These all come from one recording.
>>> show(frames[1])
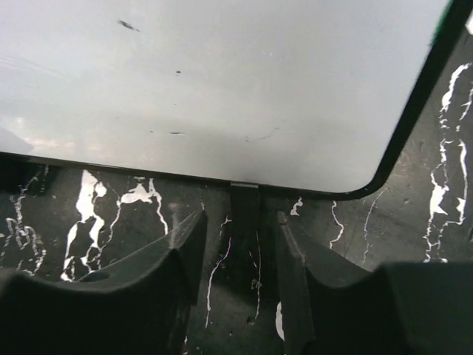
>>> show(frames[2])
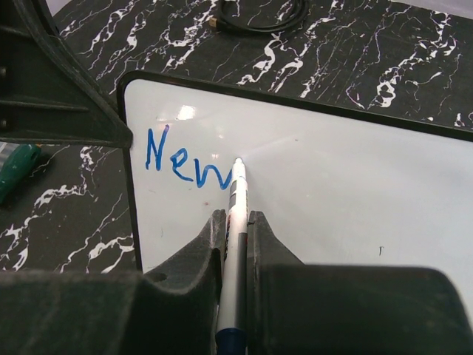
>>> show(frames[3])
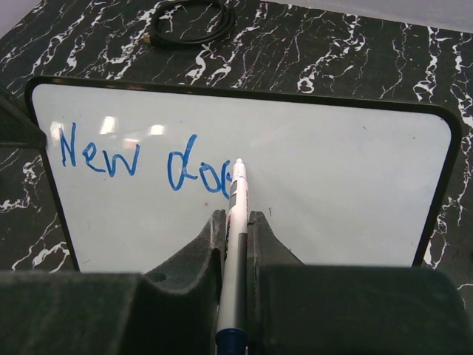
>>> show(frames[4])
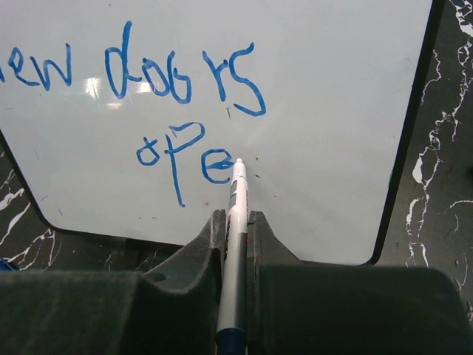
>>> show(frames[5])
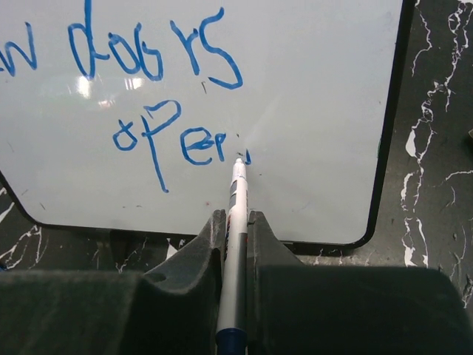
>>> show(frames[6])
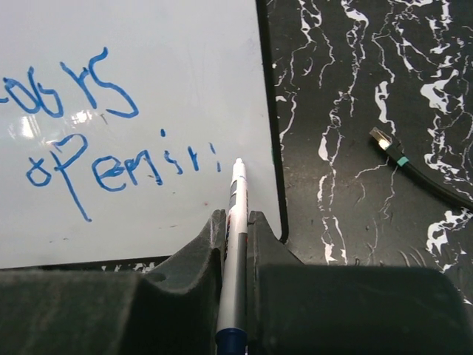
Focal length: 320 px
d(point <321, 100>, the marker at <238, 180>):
0.19 m.
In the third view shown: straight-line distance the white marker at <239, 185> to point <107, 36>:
0.52 m.
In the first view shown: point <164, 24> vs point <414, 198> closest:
Point <164, 24>.
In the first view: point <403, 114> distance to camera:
0.10 m.
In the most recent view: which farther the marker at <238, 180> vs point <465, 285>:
Point <465, 285>.
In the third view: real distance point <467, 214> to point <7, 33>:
0.79 m.
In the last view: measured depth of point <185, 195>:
0.24 m.
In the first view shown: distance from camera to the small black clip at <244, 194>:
0.16 m.
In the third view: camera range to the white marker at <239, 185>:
0.17 m.
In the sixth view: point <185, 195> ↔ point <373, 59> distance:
0.26 m.
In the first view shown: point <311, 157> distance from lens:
0.13 m.
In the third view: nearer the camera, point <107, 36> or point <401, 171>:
Point <401, 171>.
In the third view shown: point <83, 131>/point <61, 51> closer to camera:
Point <83, 131>.
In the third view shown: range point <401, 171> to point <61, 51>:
0.59 m.
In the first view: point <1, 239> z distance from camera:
0.21 m.
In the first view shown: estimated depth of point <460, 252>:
0.16 m.
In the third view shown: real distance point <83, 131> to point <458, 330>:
0.26 m.
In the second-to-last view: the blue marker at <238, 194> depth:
0.16 m.
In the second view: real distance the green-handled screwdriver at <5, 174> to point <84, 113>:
0.27 m.
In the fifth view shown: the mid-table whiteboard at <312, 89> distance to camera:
0.18 m.
